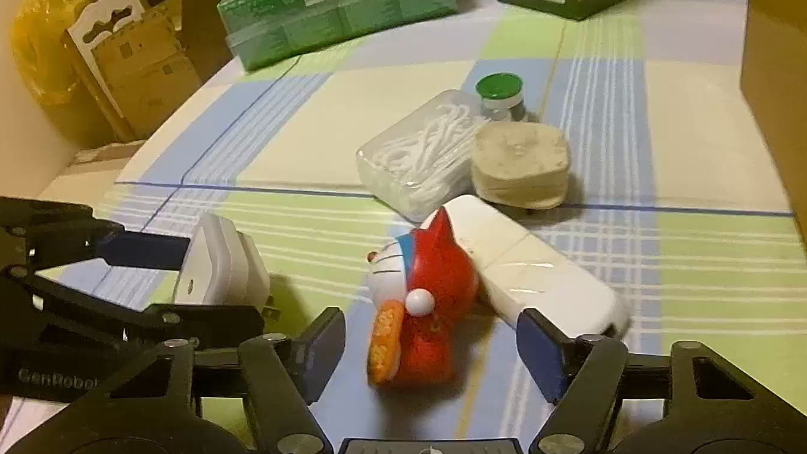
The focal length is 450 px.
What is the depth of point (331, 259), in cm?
24.3
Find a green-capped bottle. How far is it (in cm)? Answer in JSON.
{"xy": [498, 90], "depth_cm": 27.4}
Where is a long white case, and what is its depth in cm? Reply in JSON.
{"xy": [544, 274], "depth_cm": 18.4}
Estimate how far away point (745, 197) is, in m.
0.205
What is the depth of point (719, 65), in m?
0.303
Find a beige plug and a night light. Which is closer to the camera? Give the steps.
Beige plug: pixel (518, 161), depth ≈ 21.4 cm
Night light: pixel (216, 268), depth ≈ 17.2 cm
Depths: 17.2 < 21.4
Closer: night light
